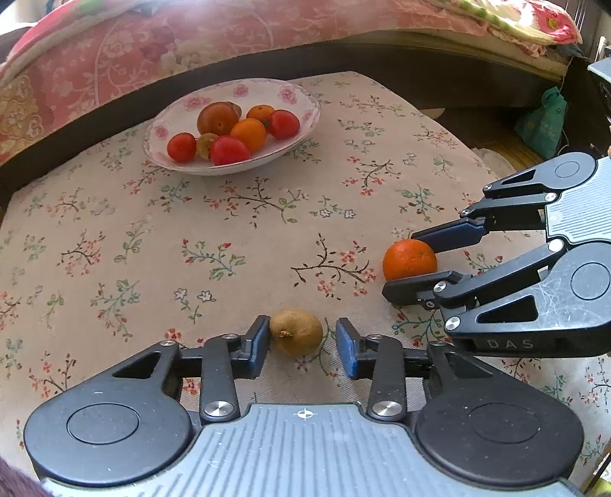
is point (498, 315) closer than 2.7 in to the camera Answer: No
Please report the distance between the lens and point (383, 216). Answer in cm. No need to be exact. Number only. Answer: 22
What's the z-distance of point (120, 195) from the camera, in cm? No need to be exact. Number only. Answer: 23
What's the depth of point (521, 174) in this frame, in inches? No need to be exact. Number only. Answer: 5
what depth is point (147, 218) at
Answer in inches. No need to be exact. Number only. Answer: 9
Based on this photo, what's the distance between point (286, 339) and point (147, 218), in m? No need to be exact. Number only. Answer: 0.16
